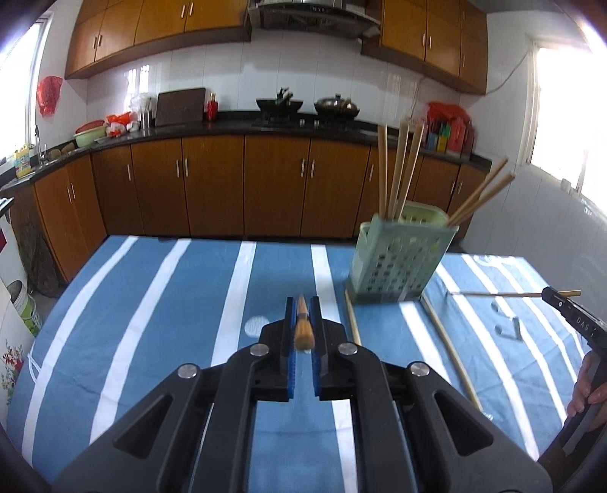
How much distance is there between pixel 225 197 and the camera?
139.5 cm

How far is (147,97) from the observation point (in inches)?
51.41

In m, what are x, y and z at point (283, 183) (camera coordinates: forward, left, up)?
(1.400, 0.118, 0.397)

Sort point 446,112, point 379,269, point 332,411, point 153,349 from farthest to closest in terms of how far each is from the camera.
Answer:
point 446,112 > point 379,269 > point 153,349 > point 332,411

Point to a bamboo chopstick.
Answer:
(302, 326)

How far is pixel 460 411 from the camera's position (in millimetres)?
41

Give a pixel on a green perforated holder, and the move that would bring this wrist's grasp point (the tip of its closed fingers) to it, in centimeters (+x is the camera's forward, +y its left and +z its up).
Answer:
(398, 262), offset (17.1, -13.2, 1.5)

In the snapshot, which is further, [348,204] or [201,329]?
[348,204]

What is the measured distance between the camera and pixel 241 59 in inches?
52.75

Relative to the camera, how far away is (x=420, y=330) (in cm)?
30.4

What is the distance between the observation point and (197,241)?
43.1 centimetres

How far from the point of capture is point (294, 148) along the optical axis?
128.2 centimetres

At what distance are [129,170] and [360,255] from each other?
5.162ft

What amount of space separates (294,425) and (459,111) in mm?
2436

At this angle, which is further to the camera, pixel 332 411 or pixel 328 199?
pixel 328 199

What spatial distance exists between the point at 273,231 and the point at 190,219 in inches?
23.06

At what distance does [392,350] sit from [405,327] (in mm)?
53

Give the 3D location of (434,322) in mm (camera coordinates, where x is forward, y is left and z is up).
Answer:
(315, -209, -120)

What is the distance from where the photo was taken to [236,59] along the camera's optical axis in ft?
4.366
